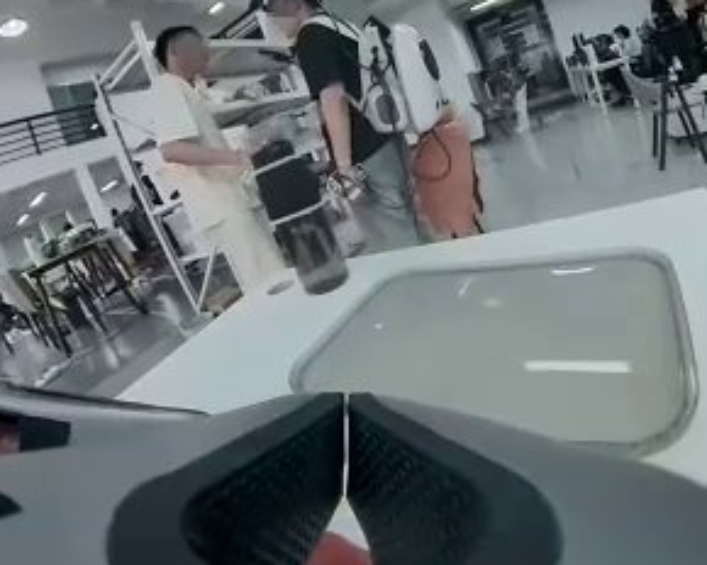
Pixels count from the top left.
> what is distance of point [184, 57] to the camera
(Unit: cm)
127.3 cm
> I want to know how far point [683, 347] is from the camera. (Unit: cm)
22.2 cm
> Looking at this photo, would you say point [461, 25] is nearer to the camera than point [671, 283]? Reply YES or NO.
NO
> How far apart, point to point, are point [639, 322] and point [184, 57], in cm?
169.2 cm
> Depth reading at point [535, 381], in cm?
27.5 cm
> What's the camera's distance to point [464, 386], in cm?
30.5 cm
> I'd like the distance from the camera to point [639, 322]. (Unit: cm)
26.8 cm
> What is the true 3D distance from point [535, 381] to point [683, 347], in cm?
11.6 cm
